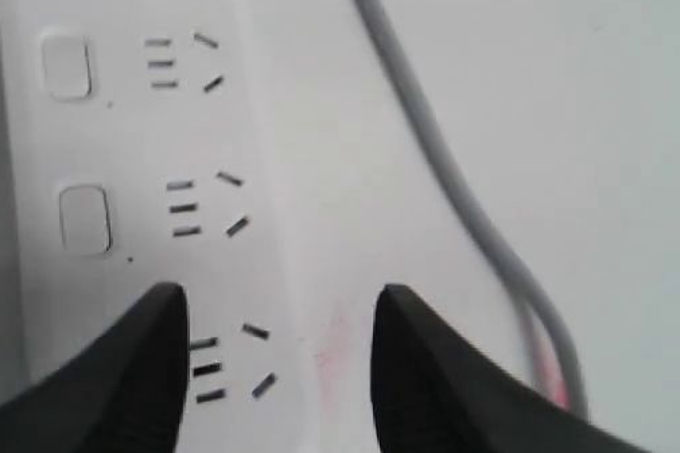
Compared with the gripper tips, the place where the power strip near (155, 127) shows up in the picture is higher.
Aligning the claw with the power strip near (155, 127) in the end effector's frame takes 3.4 cm left and 2.2 cm up.
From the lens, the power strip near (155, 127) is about 18.5 cm away.
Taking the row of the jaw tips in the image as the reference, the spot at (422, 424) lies below it.
